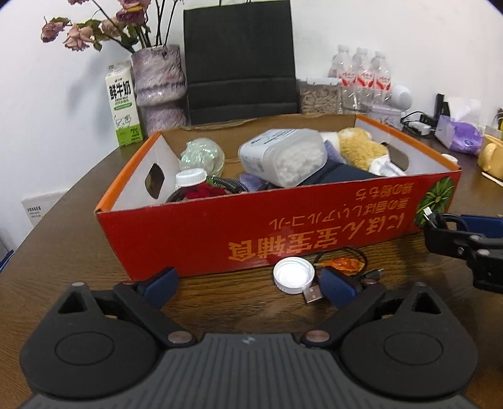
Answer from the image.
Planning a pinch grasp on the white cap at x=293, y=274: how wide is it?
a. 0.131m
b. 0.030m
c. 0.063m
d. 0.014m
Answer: b.
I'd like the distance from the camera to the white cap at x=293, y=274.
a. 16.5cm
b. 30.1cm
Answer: a.
